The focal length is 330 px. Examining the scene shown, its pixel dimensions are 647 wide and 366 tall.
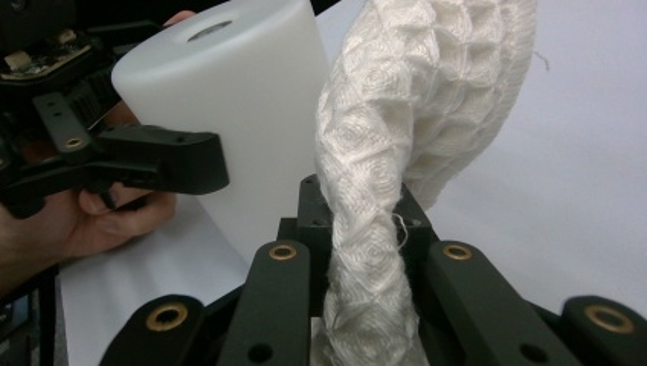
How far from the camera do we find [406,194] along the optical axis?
92mm

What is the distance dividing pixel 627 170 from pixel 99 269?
33.6 cm

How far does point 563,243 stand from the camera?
0.498 ft

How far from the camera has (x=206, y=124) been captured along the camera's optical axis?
0.127 metres

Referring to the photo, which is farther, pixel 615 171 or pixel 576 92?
pixel 576 92

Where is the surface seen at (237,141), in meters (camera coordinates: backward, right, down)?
(-0.134, -0.035, -0.017)

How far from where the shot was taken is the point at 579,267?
0.468 feet

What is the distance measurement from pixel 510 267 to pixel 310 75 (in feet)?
0.407

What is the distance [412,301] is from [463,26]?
0.067 metres

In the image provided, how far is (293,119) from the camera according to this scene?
0.124 metres

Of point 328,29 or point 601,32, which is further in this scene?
point 328,29

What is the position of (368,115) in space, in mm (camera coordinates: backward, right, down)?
(-74, 10, -15)

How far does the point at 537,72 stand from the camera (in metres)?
0.243

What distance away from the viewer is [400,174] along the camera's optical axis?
0.077m

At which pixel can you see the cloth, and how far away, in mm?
[389, 153], 75 mm

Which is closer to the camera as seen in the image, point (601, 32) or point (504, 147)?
point (504, 147)

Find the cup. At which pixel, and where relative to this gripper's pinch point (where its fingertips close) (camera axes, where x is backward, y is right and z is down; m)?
(237, 99), offset (-0.012, -0.041, -0.038)

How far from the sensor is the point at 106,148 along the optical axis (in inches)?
5.22

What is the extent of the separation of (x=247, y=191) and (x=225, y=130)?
30mm
